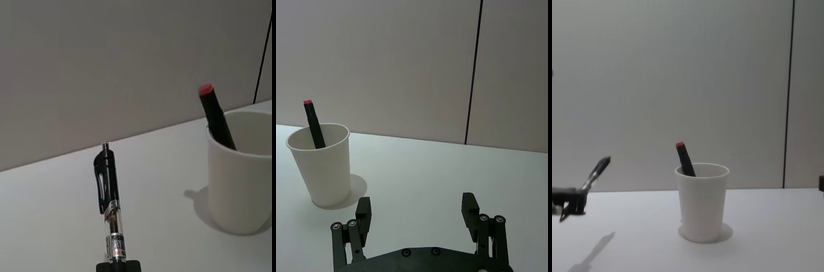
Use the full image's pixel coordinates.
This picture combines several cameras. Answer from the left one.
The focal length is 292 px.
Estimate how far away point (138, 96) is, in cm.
46.3
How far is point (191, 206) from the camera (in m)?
0.35
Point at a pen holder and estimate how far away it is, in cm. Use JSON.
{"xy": [251, 171], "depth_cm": 24.6}
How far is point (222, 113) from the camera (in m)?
0.27
